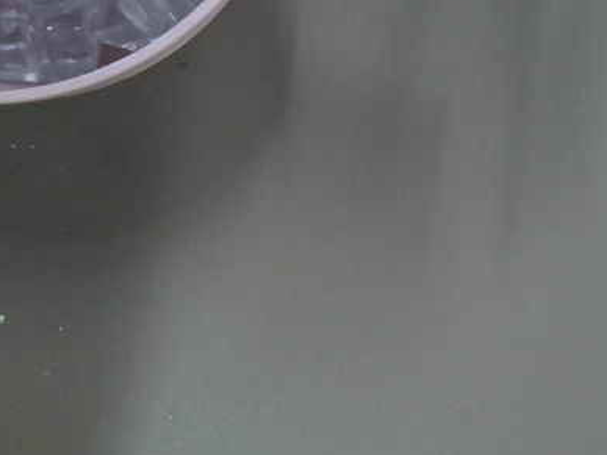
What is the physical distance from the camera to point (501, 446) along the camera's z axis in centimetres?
32.3

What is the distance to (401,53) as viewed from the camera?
12.60 inches

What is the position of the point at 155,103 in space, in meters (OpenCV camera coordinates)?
(-0.064, -0.054, 0.318)

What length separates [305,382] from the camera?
1.053 feet

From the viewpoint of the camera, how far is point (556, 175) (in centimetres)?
32.2

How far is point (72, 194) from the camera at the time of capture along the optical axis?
1.041 feet

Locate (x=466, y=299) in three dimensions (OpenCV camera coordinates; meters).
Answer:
(0.073, 0.032, 0.322)

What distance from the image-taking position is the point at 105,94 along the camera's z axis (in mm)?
317

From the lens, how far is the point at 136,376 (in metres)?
0.319

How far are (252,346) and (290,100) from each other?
11.0 centimetres

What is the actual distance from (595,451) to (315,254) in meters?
0.157

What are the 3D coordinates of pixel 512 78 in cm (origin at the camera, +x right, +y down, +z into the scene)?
(9.3, -6.6, 32.1)

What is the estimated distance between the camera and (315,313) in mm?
321

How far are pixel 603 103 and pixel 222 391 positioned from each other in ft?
0.699

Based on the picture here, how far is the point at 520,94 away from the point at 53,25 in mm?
195

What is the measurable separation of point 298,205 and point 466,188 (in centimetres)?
7.6

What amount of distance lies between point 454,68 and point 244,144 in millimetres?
99

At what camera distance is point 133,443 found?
320 millimetres
